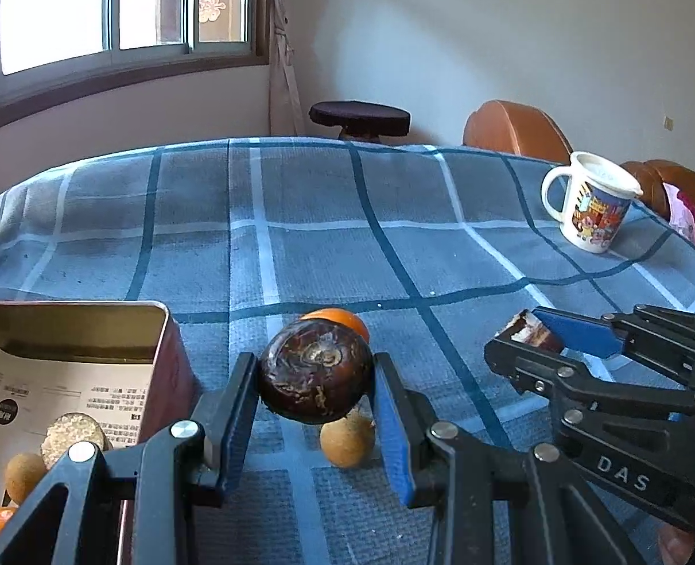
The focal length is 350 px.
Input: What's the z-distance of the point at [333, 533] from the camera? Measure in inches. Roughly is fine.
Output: ~5 in
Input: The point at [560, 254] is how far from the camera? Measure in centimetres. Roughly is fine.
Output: ~34 cm
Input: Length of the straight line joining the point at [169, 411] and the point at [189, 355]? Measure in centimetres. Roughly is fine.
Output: ~6 cm
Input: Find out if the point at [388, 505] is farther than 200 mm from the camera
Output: Nope
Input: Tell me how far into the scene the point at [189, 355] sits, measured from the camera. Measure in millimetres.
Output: ~189 mm
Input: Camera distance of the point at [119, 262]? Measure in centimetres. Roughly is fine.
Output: ~25 cm
